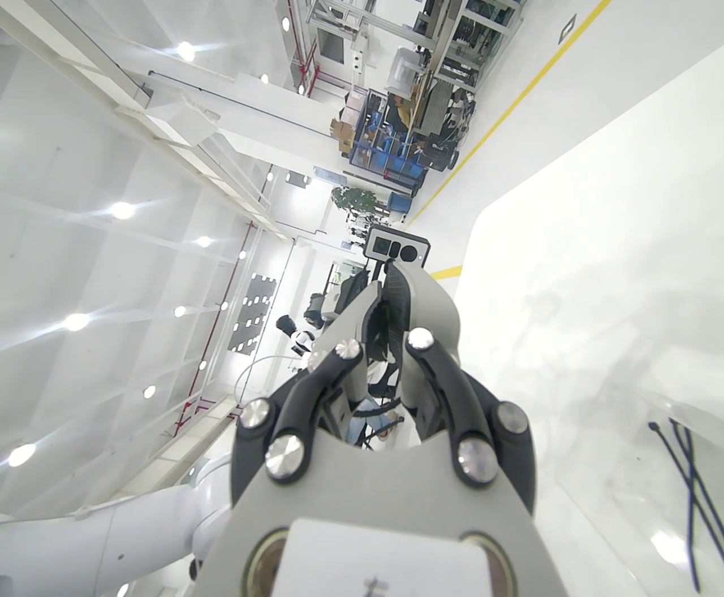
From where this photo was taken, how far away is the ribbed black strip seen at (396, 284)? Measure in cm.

11.9

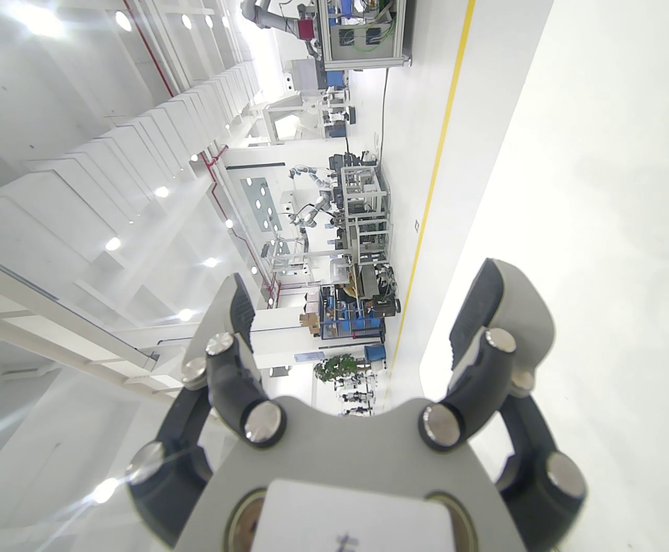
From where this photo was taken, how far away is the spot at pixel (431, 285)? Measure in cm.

251.6

